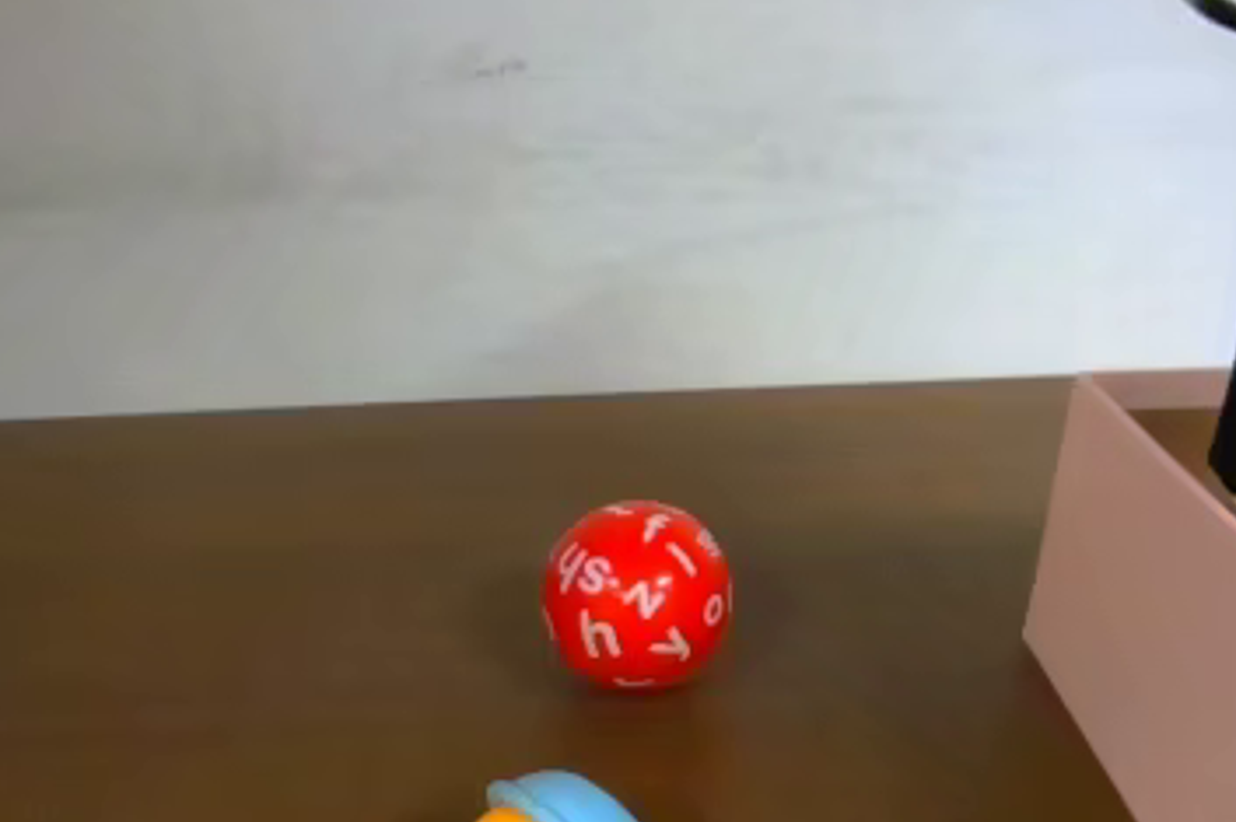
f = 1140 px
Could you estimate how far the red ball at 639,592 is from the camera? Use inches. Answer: 14.6 inches
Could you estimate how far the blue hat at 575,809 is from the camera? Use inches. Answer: 11.3 inches
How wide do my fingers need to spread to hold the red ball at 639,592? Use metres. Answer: 0.062 metres
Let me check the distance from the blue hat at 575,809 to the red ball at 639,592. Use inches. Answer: 4.0 inches
